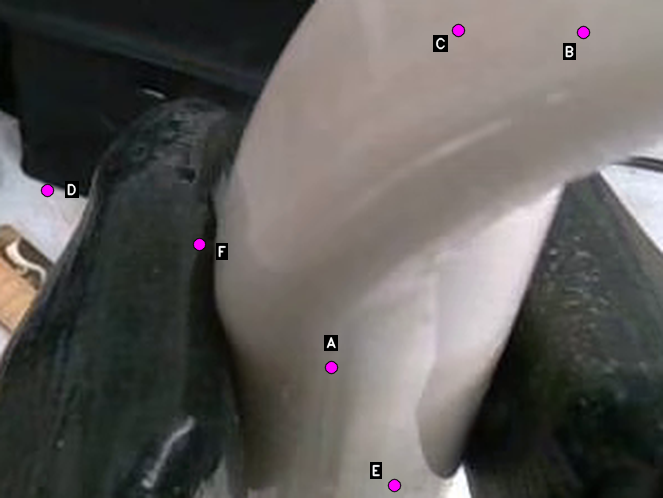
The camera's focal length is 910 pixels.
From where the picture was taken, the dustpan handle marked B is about 6.7 cm away.
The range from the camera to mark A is 6.4 cm.
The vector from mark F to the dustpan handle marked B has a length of 3.2 cm.
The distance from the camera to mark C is 7.3 cm.
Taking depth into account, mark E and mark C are 3.8 cm apart.
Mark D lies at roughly 99.7 cm from the camera.
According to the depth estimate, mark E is 7.7 cm from the camera.
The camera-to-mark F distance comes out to 6.5 cm.
